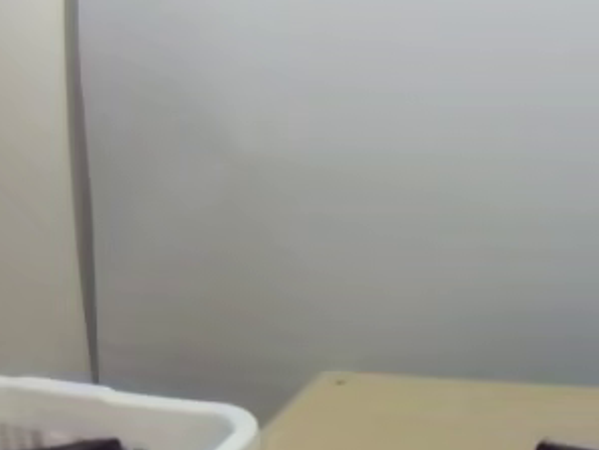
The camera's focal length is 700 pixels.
Prompt: How far from the camera would you say the point at (164, 214) is in millimeters? Return JSON.
Response: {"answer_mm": 799}

Prompt: What distance is the point at (216, 418) from the camera at in millimeters? Return JSON.
Response: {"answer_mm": 401}

Prompt: distance camera the point at (368, 77)
(Unit: millimeters) Return JSON.
Response: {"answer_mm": 678}

Prompt: As seen in the photo, which lies farther from the camera: the point at (434, 440) or the point at (307, 144)? Return JSON.
Response: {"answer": "point at (307, 144)"}

Prompt: Which is the more distant of the point at (464, 132) and the point at (107, 67)? Return JSON.
Response: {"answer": "point at (107, 67)"}

